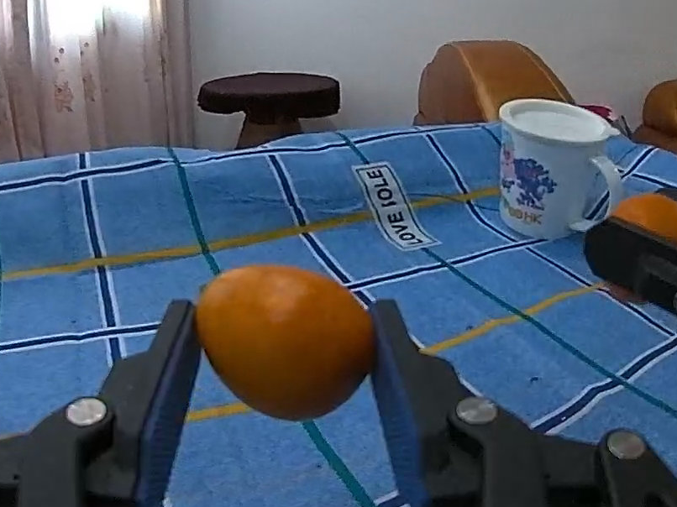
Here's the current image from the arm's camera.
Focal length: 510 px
Prompt: If a banner gradually covered the image from the bottom up, which of the orange fruit at x=285, y=336 or the white printed mug would be hidden first? Answer in JSON.
Response: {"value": "the orange fruit"}

Prompt: With left and right reversed by mistake, which of the white printed mug or the orange fruit at x=285, y=336 would be picked as 'the one on the left'? Answer in JSON.
Response: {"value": "the white printed mug"}

Prompt: To move the white printed mug closer to the middle of the picture, which way would it have to go, left or right? Answer in JSON.
Response: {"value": "left"}

Prompt: First claim: the white printed mug is not nearer the camera than the orange fruit at x=285, y=336. Second claim: the orange fruit at x=285, y=336 is not nearer the camera than the white printed mug. Which is accurate, the first claim or the second claim? Answer in JSON.
Response: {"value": "the first claim"}

Prompt: A shout from the camera bounces off each object. Which of the orange fruit at x=285, y=336 or the white printed mug sends its echo back quicker? Answer in JSON.
Response: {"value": "the orange fruit"}

